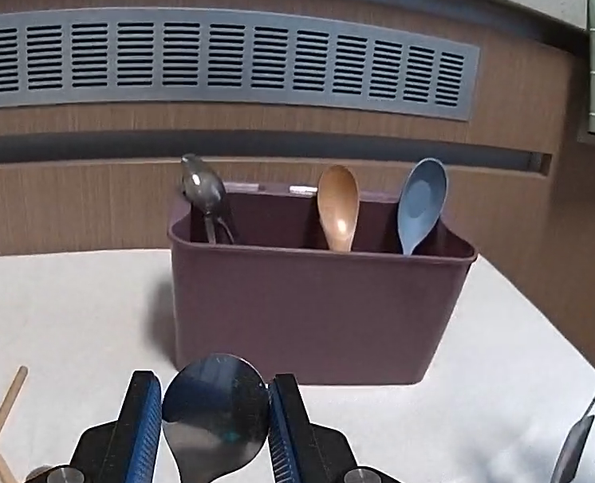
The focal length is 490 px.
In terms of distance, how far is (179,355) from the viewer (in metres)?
0.306

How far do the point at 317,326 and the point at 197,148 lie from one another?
21.3cm

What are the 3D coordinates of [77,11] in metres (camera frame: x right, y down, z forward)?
(-0.166, -0.186, 0.330)

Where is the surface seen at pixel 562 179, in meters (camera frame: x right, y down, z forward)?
(0.350, -0.081, 0.572)

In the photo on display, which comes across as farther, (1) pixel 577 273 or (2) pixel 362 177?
(1) pixel 577 273

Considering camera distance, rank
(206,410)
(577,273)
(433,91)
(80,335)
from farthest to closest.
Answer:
(577,273) → (433,91) → (80,335) → (206,410)

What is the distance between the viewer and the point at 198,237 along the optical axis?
312 millimetres

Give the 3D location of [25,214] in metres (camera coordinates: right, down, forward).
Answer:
(-0.241, -0.026, 0.390)

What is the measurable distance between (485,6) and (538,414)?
1.250 feet

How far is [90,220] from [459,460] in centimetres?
35.8

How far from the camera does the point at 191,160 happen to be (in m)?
0.309

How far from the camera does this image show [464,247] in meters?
0.308

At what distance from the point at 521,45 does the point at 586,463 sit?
41.1 cm

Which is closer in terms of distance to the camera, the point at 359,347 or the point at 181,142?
the point at 359,347

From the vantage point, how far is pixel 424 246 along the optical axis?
0.349 m

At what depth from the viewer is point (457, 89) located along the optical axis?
1.537 feet

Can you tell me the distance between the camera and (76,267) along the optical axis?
1.305 ft

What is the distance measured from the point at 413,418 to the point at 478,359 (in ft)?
0.316

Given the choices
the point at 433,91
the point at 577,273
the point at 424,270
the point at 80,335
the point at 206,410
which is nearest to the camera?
the point at 206,410

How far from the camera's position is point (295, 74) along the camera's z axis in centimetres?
41.3

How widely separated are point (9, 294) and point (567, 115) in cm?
63.3

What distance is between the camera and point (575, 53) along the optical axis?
49.8 cm

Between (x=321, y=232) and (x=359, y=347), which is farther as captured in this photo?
(x=321, y=232)
